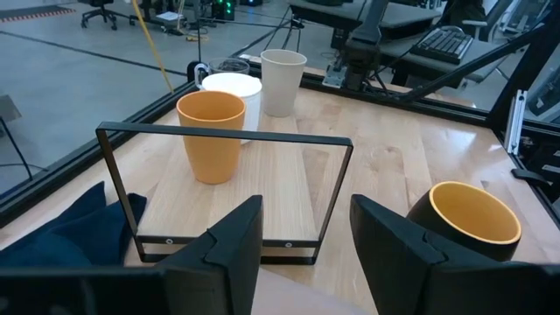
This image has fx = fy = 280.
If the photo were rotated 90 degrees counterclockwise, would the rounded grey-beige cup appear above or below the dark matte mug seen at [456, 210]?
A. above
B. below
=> B
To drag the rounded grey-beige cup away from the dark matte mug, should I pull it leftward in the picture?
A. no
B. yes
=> B
